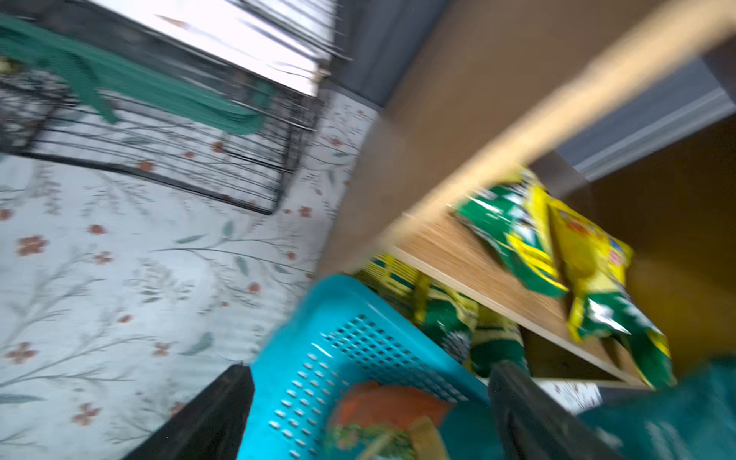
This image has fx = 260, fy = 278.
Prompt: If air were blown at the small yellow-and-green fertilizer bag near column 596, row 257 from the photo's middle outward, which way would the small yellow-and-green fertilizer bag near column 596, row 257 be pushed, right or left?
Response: right

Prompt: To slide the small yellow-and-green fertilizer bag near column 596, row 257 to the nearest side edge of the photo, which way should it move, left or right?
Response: right

